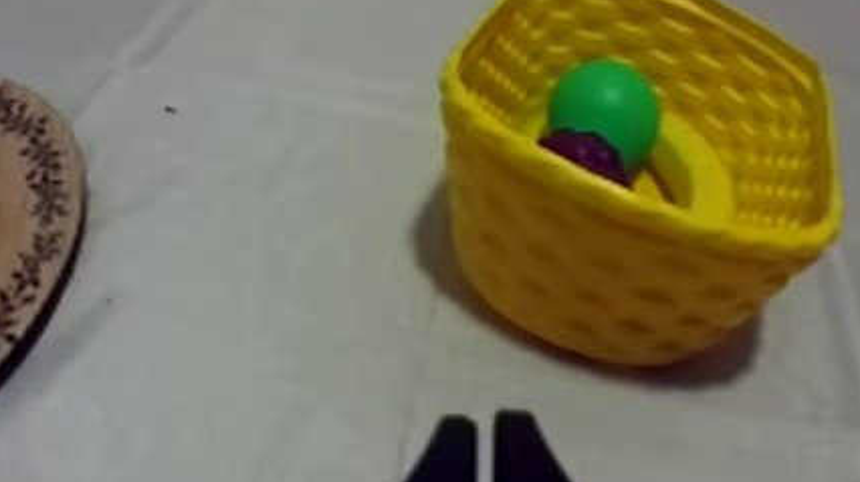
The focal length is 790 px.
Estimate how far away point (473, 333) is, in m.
0.353
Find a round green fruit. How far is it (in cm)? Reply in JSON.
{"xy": [600, 107], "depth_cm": 40.6}
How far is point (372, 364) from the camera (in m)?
0.327
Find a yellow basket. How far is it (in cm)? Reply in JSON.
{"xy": [634, 253], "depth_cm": 29.2}
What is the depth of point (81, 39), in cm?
44.9
